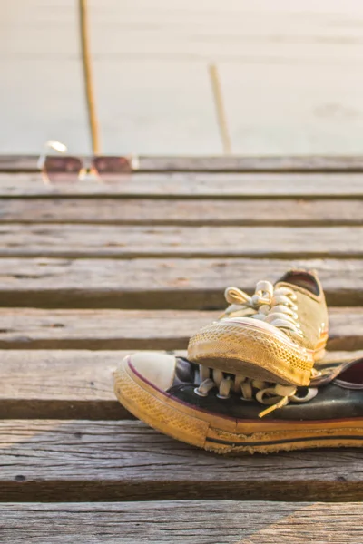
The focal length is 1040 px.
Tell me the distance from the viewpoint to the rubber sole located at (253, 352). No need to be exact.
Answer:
0.8 m
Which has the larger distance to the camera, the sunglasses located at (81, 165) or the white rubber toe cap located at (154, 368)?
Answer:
the sunglasses
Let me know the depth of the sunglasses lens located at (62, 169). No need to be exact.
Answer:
1.7 m
